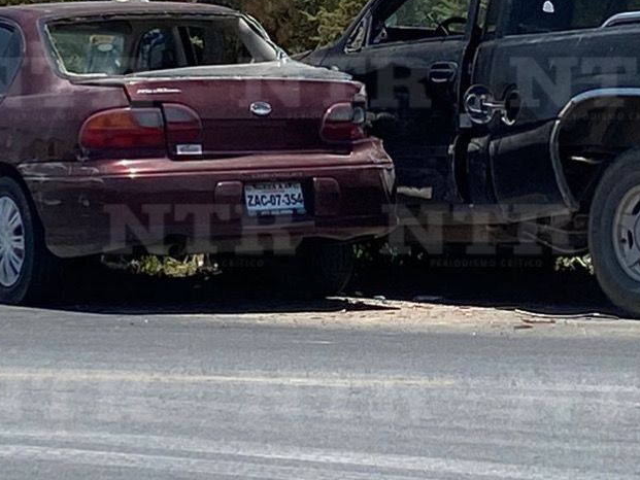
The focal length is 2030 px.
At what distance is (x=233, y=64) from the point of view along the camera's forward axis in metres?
11.5

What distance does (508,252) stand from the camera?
1288 centimetres

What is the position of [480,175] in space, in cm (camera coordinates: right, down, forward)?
(87, -35, 1095)

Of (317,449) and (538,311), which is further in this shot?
(538,311)

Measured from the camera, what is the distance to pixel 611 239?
10.2 metres

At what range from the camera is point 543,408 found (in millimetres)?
7342

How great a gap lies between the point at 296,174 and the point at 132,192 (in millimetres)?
924

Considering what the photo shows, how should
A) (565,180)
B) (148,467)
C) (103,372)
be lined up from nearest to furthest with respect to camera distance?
(148,467) < (103,372) < (565,180)

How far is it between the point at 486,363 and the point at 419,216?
118 inches

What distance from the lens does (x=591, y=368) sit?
8265 millimetres

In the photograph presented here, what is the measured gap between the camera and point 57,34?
11.4m

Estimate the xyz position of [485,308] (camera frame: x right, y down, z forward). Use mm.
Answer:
(905, 374, 11077)

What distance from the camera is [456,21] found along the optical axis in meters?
11.5

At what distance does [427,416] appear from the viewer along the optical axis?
7219 mm

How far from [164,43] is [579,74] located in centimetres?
275

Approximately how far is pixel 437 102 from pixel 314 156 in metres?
0.92

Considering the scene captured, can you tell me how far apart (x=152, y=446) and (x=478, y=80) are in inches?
184

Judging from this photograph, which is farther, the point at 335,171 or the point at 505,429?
the point at 335,171

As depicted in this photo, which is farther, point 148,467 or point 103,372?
point 103,372

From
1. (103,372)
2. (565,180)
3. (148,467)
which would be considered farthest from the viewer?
(565,180)

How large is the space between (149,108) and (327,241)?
155cm

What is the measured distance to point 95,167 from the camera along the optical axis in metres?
10.2

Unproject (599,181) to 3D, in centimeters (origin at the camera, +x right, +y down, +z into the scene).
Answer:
(143, -30, 1032)
